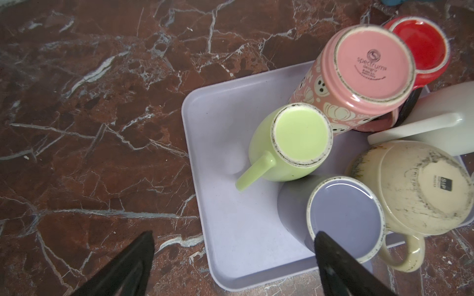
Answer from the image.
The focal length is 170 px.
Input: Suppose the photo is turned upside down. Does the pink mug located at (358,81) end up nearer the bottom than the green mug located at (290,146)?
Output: yes
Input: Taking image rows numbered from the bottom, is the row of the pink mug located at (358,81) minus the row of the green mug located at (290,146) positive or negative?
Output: positive
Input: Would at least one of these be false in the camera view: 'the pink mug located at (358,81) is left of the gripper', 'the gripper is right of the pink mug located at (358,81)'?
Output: yes
